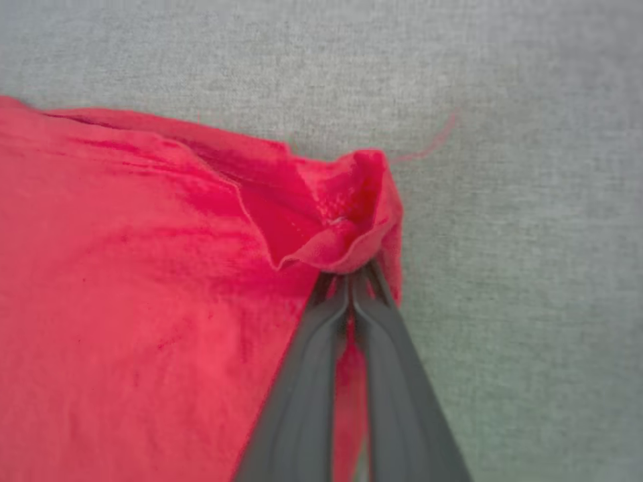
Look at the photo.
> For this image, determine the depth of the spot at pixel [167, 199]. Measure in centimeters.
14.3 centimeters
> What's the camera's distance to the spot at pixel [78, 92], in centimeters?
17.8 centimeters
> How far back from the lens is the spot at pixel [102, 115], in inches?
6.5 inches
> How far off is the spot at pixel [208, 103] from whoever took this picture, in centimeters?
16.1 centimeters
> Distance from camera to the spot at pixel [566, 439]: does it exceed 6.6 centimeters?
yes
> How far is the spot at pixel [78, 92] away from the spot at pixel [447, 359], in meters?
0.223 meters
